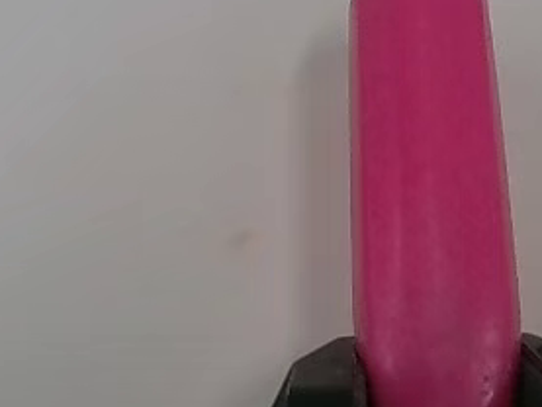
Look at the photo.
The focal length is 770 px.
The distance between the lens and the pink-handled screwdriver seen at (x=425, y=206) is 3.7in.
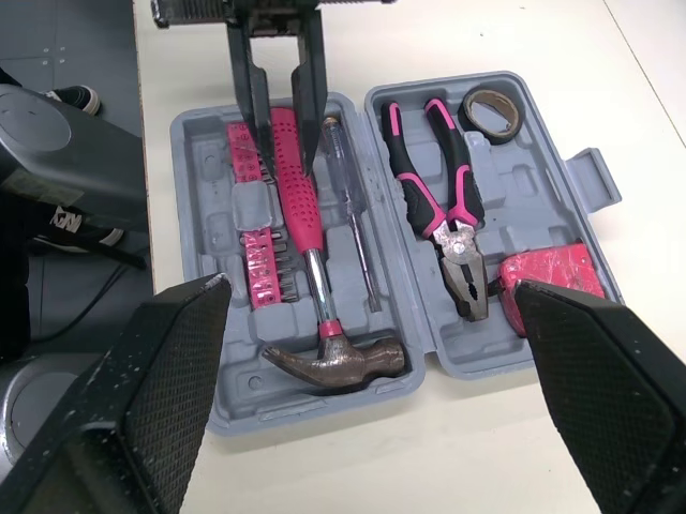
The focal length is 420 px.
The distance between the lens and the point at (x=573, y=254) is 10.0in.
